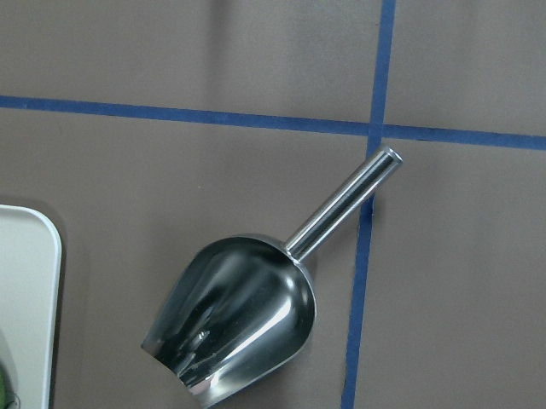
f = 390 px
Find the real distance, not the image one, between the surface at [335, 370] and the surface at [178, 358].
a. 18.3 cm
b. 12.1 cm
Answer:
b
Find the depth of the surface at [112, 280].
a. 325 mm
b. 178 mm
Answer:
a
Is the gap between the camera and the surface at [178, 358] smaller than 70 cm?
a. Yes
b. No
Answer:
a
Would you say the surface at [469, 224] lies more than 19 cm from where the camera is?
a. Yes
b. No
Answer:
a
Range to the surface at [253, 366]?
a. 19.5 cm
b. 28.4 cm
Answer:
b
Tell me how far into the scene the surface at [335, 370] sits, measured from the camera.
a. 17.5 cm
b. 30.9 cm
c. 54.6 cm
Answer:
b
